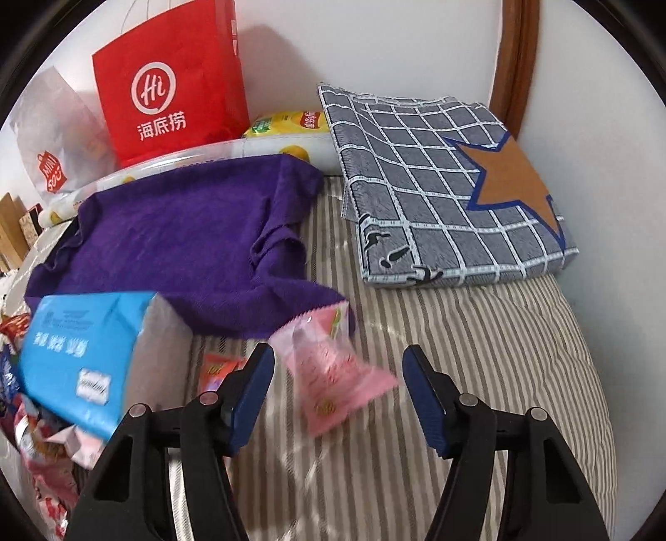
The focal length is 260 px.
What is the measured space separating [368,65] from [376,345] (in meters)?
0.43

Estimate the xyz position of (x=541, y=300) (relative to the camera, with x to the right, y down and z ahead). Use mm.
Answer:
(199, 16, 193)

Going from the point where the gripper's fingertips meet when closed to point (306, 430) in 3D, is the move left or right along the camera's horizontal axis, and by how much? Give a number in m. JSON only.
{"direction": "left", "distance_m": 0.019}

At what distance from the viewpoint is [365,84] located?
1.111 feet

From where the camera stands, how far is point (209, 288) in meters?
0.18

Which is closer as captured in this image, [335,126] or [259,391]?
[259,391]

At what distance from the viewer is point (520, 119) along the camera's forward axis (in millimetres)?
313

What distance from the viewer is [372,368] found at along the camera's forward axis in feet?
0.44

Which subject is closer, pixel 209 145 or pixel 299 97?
pixel 209 145

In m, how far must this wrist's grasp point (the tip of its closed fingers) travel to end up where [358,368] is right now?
0.01

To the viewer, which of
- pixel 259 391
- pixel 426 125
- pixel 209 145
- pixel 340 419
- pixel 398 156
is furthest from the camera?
pixel 426 125

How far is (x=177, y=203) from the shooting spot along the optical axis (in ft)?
0.84

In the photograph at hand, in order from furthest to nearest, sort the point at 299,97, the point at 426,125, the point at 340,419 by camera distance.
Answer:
the point at 299,97, the point at 426,125, the point at 340,419

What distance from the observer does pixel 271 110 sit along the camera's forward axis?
36.2 centimetres

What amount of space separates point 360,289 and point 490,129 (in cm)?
30.4

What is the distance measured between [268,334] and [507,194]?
277 millimetres

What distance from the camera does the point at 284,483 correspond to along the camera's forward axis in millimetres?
106

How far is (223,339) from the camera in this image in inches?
6.32

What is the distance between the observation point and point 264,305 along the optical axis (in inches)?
5.69

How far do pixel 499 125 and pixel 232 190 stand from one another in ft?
1.22

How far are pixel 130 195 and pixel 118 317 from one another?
0.889 ft

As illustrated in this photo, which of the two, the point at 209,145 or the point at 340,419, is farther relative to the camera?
the point at 209,145

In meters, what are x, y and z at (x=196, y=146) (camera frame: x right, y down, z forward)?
(-0.203, -0.197, 0.289)

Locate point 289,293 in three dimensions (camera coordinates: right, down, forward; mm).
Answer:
(-29, 6, 149)

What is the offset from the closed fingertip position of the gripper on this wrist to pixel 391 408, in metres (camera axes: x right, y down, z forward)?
(0.031, 0.037, 0.008)

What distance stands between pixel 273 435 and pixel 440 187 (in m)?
0.25

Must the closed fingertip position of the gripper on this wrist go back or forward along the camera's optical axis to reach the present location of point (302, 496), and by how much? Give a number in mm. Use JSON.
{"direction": "back", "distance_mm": 28}
